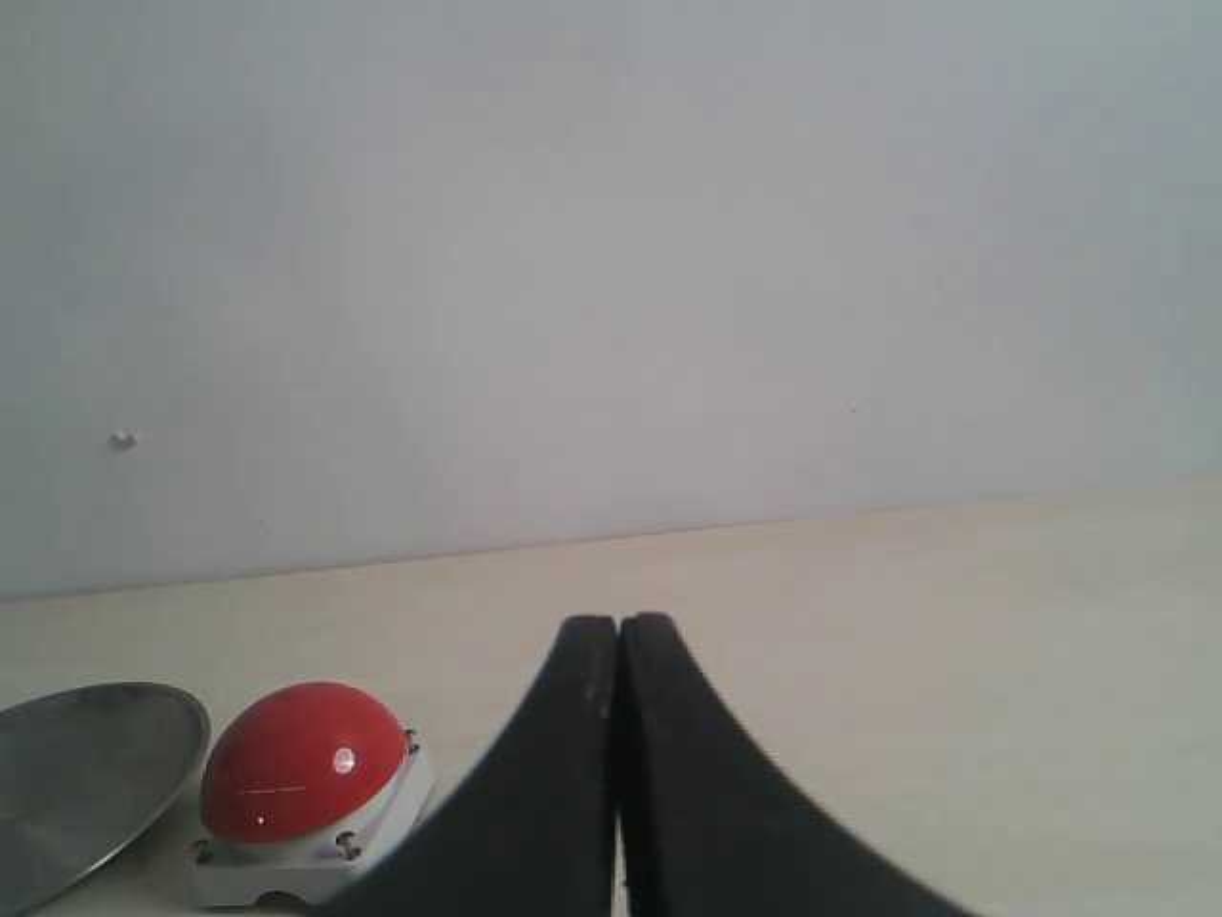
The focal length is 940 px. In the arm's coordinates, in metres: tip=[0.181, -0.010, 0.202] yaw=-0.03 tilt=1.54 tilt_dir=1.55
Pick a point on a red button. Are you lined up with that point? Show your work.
Red button: pixel (308, 759)
Spot straight below the gripper: below the image
Gap right in the image: about -0.157 m
Gap up in the image: about 0.227 m
Image right, in the arm's axes = (cos(yaw), sin(yaw)) = (cos(-0.03), sin(-0.03)) = (1.000, -0.030)
Image up, in the arm's axes = (-sin(yaw), cos(yaw)) = (0.030, 1.000)
Move = gap right * image right + gap up * image up = -0.157 * (1.000, -0.030) + 0.227 * (0.030, 1.000) = (-0.150, 0.232) m
Goal = tip + move = (0.181, -0.010) + (-0.150, 0.232) = (0.031, 0.222) m
Distance to move = sqrt((-0.150)^2 + 0.232^2) = 0.276 m
Lined up (within 0.02 m)? 0.276 >= 0.02, so no
